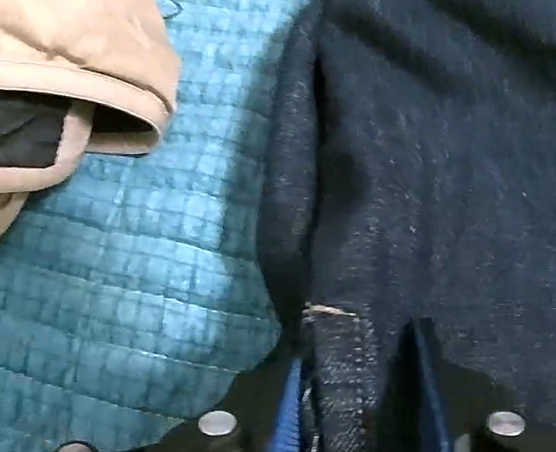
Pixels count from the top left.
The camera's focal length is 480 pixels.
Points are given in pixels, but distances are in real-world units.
the point at (409, 400) → the point at (58, 336) length: 14.8 cm
the point at (513, 290) → the point at (302, 209) length: 7.0 cm
the point at (100, 402) → the point at (404, 392) length: 13.0 cm
the point at (58, 336) or the point at (513, 290) nearer camera: The point at (513, 290)
